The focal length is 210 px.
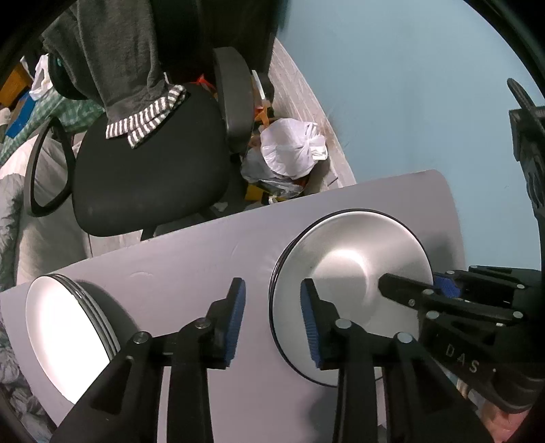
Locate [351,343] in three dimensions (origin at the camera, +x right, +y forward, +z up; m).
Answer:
(0.029, 0.064, -0.041)

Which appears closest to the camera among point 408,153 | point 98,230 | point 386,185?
point 386,185

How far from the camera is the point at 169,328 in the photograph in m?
0.179

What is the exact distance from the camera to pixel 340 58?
369mm

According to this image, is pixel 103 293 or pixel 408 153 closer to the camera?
pixel 103 293

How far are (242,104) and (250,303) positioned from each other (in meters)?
0.286

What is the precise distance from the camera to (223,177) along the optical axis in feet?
1.458

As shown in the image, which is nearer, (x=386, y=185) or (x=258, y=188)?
(x=386, y=185)

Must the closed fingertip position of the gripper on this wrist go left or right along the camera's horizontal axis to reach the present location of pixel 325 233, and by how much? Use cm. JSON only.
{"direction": "right", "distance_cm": 3.6}

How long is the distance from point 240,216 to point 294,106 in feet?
2.326

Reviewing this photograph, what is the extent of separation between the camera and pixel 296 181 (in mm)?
682

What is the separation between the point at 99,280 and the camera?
0.172 metres

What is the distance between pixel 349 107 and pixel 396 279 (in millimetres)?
483

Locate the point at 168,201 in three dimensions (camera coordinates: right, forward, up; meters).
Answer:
(-0.227, 0.415, 0.063)

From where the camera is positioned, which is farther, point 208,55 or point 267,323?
point 208,55

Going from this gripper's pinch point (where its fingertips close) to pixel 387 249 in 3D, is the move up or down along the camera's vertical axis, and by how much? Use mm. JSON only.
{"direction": "up", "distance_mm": 21}

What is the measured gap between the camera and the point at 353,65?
347 mm

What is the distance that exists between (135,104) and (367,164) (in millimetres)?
638

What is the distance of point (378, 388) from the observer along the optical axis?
19.0 cm

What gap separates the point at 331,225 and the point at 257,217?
0.309ft

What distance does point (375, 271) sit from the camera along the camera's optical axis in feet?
0.487

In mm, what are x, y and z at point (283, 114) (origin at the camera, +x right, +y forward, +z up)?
(54, 850, 528)

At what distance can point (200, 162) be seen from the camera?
427 millimetres

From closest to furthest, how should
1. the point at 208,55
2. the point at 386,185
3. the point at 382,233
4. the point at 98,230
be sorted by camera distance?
the point at 382,233, the point at 386,185, the point at 98,230, the point at 208,55

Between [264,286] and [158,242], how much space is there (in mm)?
116

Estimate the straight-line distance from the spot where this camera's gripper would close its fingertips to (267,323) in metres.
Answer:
0.086

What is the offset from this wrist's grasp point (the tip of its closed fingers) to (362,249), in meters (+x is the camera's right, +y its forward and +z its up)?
(0.069, 0.016, 0.020)
